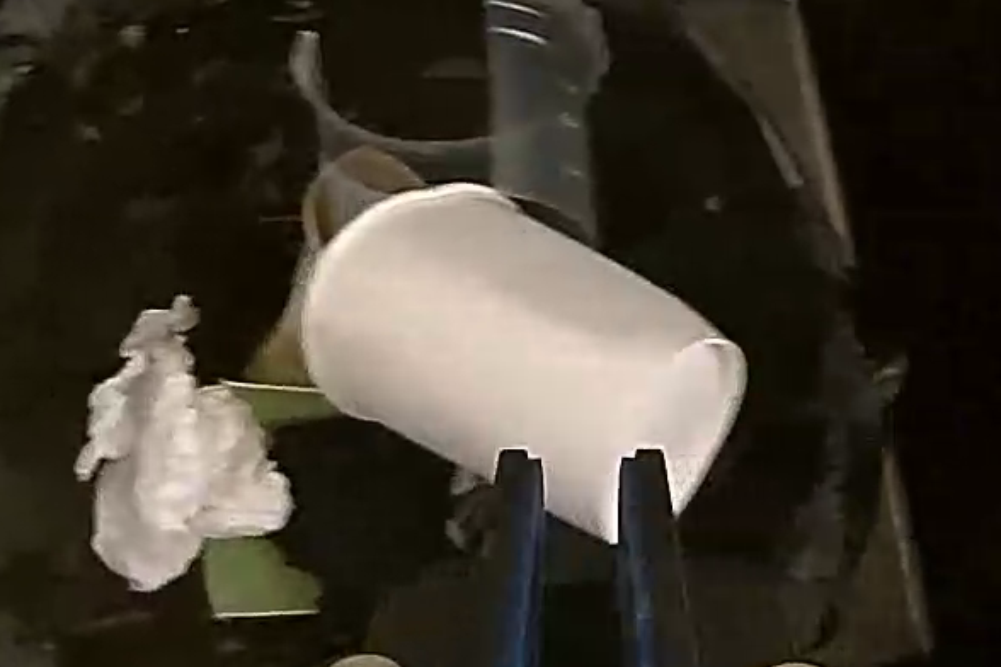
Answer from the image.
Query: How long is the white cup at [455, 319]?
Result: 10.7 cm
Query: Before the grasp: does the white cup at [455, 319] fit within a 3.3 cm grip aperture? (Y/N)
Result: N
Query: i need the depth for the white cup at [455, 319]
Result: 24.5 cm
Query: distance camera the small tissue at [171, 465]
Result: 26.7 cm
